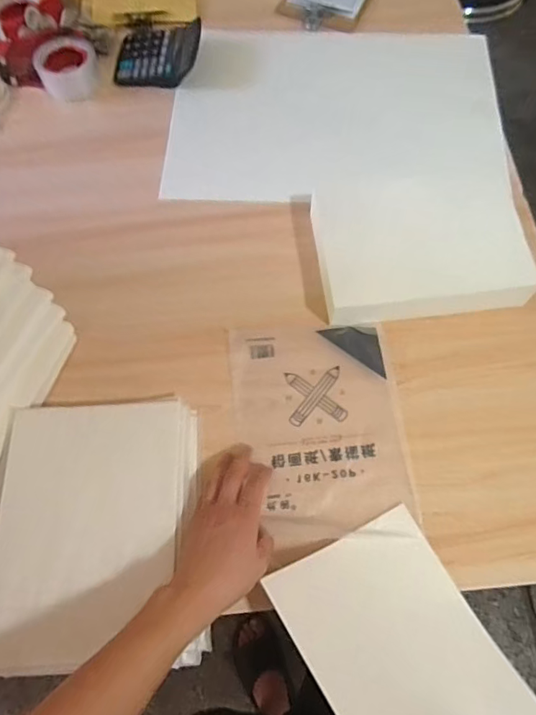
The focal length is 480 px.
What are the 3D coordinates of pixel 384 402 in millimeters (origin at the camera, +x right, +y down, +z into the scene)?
(143, 57, 583)

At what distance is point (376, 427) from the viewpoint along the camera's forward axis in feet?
1.882

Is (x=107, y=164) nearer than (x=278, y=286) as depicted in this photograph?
No

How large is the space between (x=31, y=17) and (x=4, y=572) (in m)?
0.817

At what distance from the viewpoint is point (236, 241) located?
72.4cm

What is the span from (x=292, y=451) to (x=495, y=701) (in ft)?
1.020

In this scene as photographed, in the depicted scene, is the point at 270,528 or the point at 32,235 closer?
the point at 270,528

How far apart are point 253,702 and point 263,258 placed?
100.8cm

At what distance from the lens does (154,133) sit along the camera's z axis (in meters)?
0.803

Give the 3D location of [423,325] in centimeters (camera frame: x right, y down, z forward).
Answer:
(20.4, -4.1, 62.6)

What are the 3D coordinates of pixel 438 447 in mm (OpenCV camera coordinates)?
(203, 108, 564)

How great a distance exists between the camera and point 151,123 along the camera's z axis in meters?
0.806

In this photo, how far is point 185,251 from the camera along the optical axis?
0.733 meters

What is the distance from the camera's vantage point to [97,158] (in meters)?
0.797

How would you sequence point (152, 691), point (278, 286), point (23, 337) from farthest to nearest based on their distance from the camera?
point (278, 286), point (23, 337), point (152, 691)

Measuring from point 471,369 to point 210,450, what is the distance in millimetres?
343

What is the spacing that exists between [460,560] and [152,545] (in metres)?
0.332

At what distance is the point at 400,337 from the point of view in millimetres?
616

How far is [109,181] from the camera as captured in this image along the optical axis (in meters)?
0.781

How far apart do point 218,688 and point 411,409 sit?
0.976 m

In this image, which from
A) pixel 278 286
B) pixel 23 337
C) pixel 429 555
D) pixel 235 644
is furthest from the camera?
pixel 235 644

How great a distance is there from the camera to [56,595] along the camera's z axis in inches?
18.89

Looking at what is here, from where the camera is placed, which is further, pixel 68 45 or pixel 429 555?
pixel 68 45
